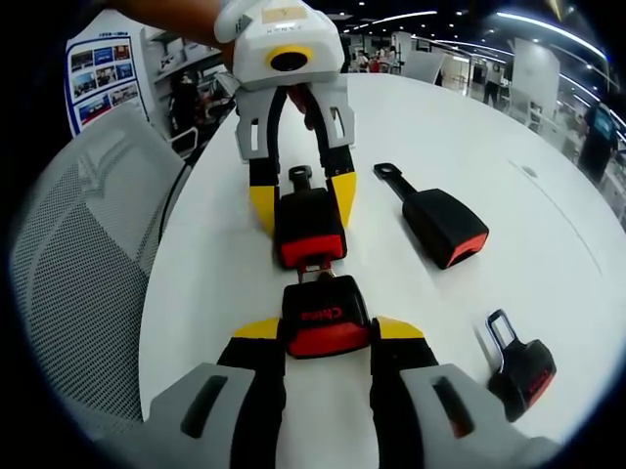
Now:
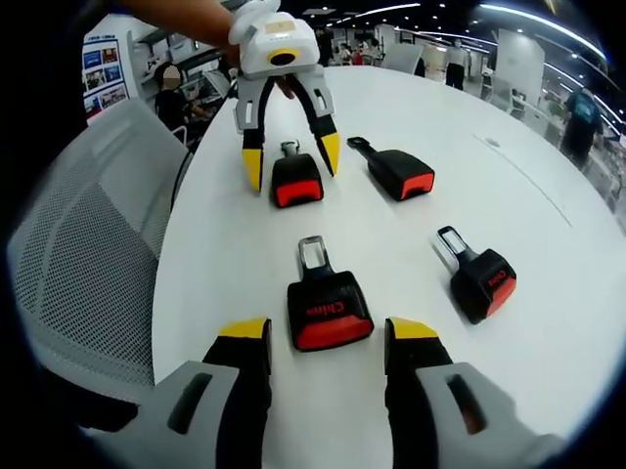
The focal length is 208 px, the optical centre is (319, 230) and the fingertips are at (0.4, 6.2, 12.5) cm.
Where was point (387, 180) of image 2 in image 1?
[429, 237]
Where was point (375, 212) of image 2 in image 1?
[411, 284]
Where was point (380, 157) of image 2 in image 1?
[419, 202]
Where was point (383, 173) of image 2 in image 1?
[424, 225]
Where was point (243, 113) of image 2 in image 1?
[246, 138]
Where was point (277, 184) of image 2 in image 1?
[281, 239]
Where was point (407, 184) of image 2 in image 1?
[458, 250]
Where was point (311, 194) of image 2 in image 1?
[330, 252]
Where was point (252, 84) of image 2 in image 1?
[257, 96]
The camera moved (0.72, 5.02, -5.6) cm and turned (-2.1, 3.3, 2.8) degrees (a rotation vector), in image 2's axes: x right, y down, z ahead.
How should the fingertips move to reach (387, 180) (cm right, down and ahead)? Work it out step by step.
Match in image 1: (429, 237)
Lens distortion: too large to triangulate
Depth ≈ 21.3 cm
Right of the camera ≈ 7.4 cm
Down from the camera ≈ -5.4 cm
From the fingertips = (right, down, depth) − fingertips = (7.4, -5.4, 21.3) − (0.4, 6.2, 12.5) = (7.0, -11.6, 8.8) cm
Between the fingers? no
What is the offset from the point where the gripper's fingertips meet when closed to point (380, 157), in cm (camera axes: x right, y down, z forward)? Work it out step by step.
Match in image 1: (419, 202)
Lens distortion: too large to triangulate
Depth ≈ 22.7 cm
Right of the camera ≈ 7.1 cm
Down from the camera ≈ -8.5 cm
From the fingertips = (right, down, depth) − fingertips = (7.1, -8.5, 22.7) − (0.4, 6.2, 12.5) = (6.7, -14.7, 10.2) cm
Between the fingers? no
